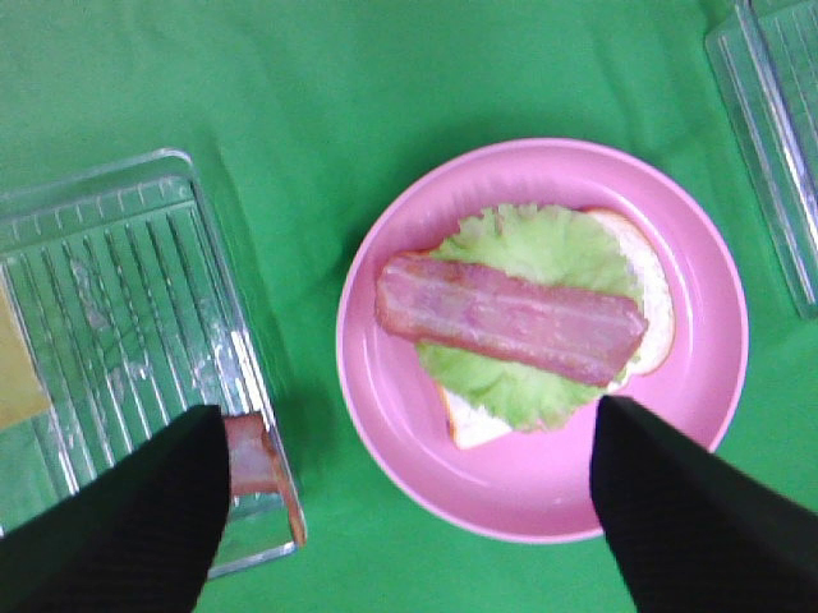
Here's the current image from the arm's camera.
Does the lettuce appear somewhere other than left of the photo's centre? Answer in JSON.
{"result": "yes"}
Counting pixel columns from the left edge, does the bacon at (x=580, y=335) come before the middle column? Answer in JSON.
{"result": "no"}
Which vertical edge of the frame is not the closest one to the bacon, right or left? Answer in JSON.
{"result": "left"}
